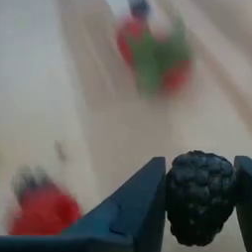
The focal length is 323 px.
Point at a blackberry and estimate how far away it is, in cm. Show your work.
Location: (201, 196)
Edge pixels: (201, 151), (201, 246)
Size in pixels = 246 - 151 = 95 px
Physical size ~ 2.9 cm
Distance = focal length * physical size / size in pixels = 323 * 2.9 / 95 = 9.9 cm
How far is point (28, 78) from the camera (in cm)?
20.5
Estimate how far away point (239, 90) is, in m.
0.18
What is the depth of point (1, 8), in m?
0.28
